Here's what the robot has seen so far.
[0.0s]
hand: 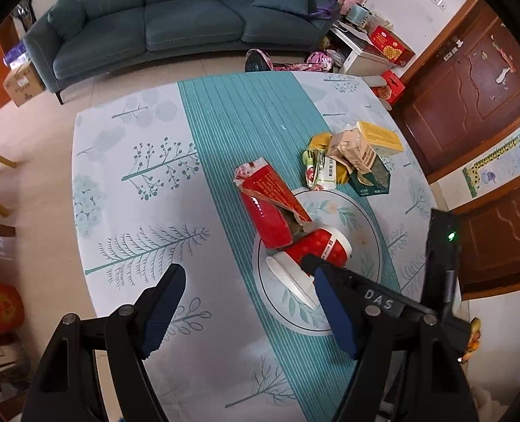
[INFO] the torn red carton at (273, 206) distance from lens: 24 centimetres
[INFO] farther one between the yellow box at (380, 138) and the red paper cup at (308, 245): the yellow box
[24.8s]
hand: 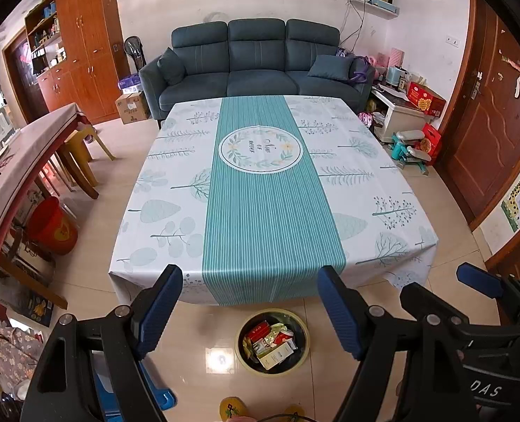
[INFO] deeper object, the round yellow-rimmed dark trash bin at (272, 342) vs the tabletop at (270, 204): the round yellow-rimmed dark trash bin
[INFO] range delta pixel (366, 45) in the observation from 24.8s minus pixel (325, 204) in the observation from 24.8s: 150 centimetres
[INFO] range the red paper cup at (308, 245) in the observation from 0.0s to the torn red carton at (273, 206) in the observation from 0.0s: 6 centimetres
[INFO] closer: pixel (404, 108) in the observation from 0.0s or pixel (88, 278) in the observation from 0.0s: pixel (88, 278) in the observation from 0.0s
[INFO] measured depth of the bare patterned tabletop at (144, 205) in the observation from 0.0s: 25 centimetres
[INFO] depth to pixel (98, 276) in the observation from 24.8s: 98 centimetres
